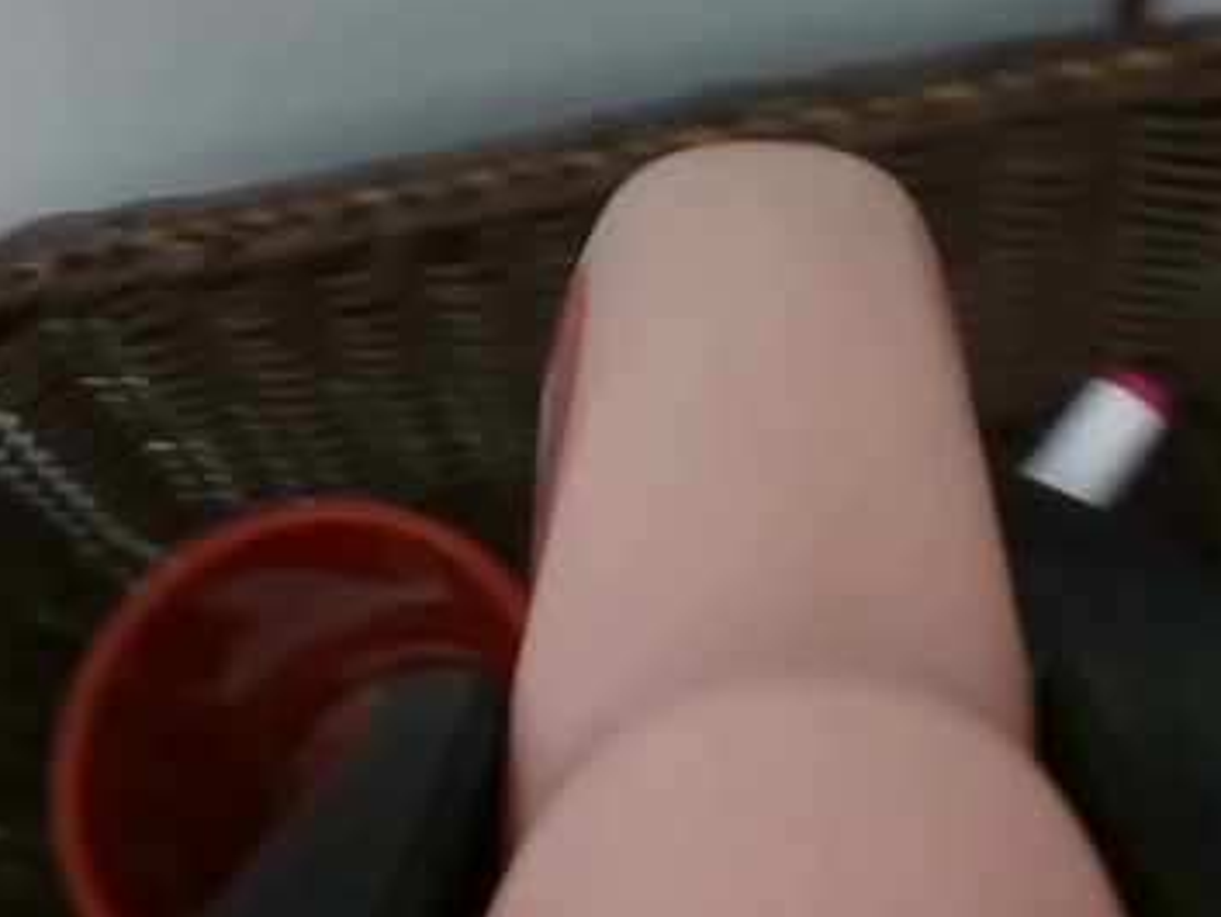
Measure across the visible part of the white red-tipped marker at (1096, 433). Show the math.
Physical size ≈ 2.0 cm
Edge pixels: (1066, 409), (1139, 467)
Apparent size = sqrt((1139 - 1066)^2 + (467 - 409)^2) = 93 px
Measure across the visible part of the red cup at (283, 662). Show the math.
Physical size ≈ 8.0 cm
Edge pixels: (57, 850), (449, 526)
Apparent size = sqrt((449 - 57)^2 + (850 - 526)^2) = 509 px
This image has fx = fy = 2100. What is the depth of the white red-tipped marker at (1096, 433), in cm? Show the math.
Distance = focal length * physical size / apparent size = 2100 * 2.0 / 93 = 45.2 cm
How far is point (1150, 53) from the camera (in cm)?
38.8
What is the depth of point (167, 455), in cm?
43.9
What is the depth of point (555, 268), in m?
0.407
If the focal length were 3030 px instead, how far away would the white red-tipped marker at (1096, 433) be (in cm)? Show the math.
Distance = focal length * physical size / apparent size = 3030 * 2.0 / 93 = 65.2 cm
